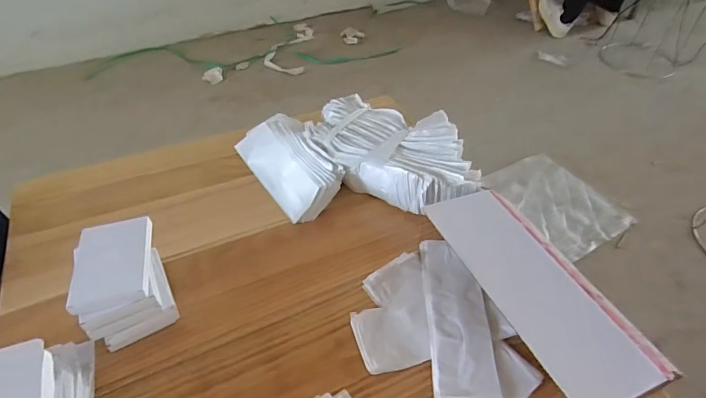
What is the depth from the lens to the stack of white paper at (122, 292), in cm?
58.1
